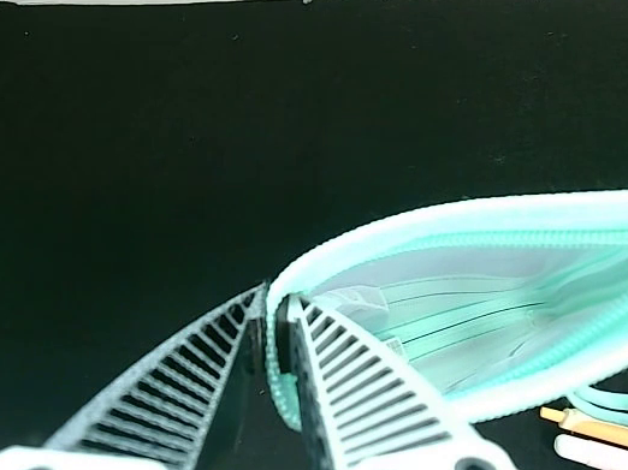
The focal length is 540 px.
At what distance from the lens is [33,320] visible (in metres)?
0.386

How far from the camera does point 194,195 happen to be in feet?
1.325

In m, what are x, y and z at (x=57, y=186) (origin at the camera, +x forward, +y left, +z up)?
(0.430, 0.201, 0.038)

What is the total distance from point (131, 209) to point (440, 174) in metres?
0.228

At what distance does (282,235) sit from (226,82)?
149mm

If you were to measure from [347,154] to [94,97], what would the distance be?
8.93 inches

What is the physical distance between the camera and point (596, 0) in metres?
0.411

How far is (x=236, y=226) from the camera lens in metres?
0.387

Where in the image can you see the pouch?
[503,309]

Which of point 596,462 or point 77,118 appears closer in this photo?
point 596,462

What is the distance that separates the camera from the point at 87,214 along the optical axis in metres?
0.415

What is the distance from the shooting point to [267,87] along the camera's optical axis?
0.433 metres

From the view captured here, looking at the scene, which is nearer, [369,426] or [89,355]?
[369,426]

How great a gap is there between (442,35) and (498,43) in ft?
0.142

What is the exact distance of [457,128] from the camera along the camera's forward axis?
1.268 feet

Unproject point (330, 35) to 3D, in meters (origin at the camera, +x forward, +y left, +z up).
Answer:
(0.442, -0.013, 0.164)

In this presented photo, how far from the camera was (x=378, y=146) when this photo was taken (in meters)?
0.392

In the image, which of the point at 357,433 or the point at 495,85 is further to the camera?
the point at 495,85
